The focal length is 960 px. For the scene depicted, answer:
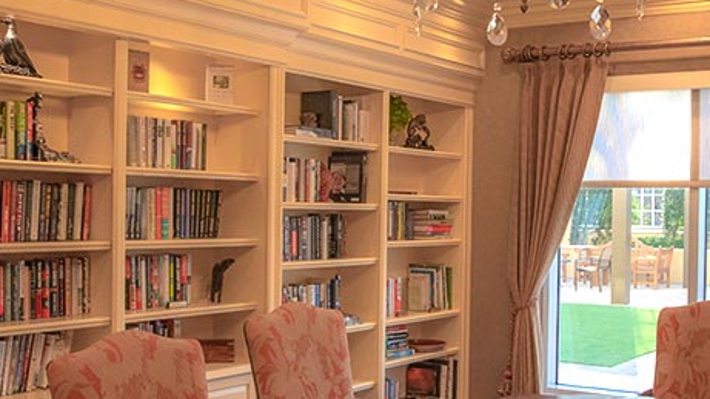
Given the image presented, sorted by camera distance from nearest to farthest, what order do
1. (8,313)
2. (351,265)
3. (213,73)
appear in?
(8,313) → (213,73) → (351,265)

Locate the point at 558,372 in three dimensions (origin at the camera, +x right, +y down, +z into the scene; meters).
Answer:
(1.28, 1.08, 5.90)

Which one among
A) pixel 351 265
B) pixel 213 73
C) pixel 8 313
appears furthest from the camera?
pixel 351 265

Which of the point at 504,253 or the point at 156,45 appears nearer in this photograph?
the point at 156,45

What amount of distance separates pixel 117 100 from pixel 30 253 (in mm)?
671

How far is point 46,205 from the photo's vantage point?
365 cm

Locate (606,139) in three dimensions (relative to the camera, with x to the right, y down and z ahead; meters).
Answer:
(1.50, -0.36, 5.62)

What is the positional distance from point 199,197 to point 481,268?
89.8 inches

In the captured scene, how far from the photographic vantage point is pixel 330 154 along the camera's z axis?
532 centimetres

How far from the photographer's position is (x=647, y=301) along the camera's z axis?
5545mm

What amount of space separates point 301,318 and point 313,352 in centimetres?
13

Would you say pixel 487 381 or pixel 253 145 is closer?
pixel 253 145

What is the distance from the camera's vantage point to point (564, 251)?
5.88 meters

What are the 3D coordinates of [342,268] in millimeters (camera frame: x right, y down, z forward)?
(-66, 389, 5381)

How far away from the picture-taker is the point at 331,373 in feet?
11.2

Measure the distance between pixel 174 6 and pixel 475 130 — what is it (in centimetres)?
268

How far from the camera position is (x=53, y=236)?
3663 millimetres

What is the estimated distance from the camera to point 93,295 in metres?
3.76

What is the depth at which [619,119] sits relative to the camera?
557 centimetres

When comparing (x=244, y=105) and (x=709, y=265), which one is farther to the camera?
(x=709, y=265)

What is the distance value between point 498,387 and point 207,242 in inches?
99.6

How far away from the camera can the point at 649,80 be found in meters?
5.38

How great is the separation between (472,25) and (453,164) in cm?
87
